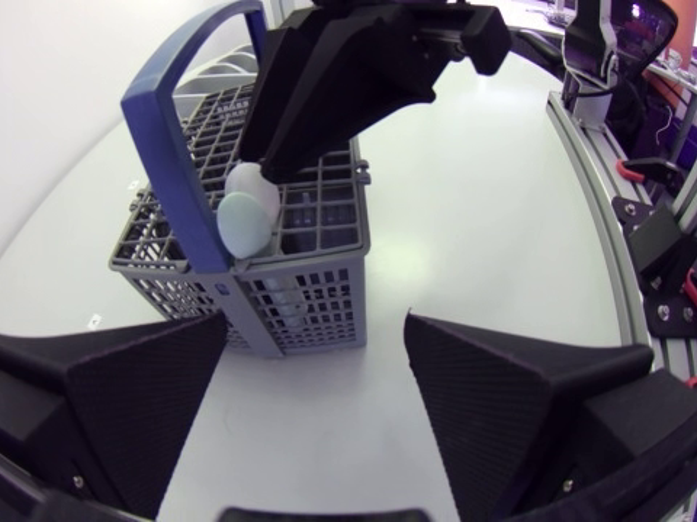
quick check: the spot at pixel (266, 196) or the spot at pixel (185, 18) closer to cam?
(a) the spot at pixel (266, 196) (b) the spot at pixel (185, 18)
a
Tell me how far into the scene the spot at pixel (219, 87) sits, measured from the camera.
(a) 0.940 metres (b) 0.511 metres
b
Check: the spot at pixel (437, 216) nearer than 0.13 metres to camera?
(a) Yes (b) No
b
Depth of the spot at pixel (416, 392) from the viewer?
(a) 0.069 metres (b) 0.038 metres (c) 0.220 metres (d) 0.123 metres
c
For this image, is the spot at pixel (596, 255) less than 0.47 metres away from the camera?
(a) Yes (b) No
a
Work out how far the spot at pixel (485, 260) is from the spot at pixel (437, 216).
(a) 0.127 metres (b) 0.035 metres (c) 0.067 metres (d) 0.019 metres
c
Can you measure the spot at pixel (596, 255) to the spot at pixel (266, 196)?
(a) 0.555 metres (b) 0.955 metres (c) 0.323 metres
c
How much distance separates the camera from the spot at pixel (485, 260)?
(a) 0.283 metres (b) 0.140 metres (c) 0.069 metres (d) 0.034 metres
a
